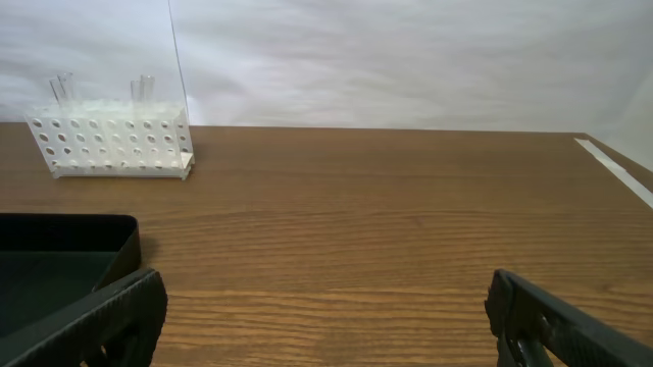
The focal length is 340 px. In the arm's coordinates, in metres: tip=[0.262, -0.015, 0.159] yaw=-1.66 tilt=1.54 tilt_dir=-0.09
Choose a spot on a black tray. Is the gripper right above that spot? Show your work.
Black tray: at (68, 253)
Where the gripper would land: below the picture
Gap right in the picture: about -0.255 m
Gap up in the picture: about 0.176 m
Picture right, in the arm's axes = (cos(yaw), sin(yaw)) = (cos(-1.66), sin(-1.66)) = (-0.089, -0.996)
Picture up, in the arm's axes = (-sin(yaw), cos(yaw)) = (0.996, -0.089)
Move = gap right * picture right + gap up * picture up = -0.255 * (-0.089, -0.996) + 0.176 * (0.996, -0.089) = (0.198, 0.238) m
New position = tip + move = (0.262, -0.015) + (0.198, 0.238) = (0.460, 0.223) m
Distance to move = sqrt(0.198^2 + 0.238^2) = 0.310 m
Lined up (within 0.02 m)? 0.310 >= 0.02, so no
